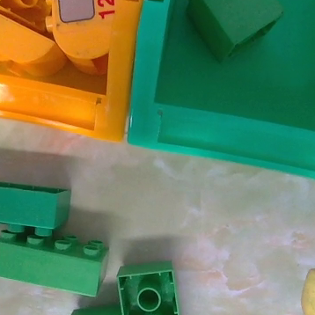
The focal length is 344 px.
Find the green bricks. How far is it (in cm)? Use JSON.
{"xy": [45, 263], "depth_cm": 18.4}
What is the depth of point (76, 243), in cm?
20.8
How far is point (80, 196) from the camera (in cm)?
21.5
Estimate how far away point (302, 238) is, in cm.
20.2
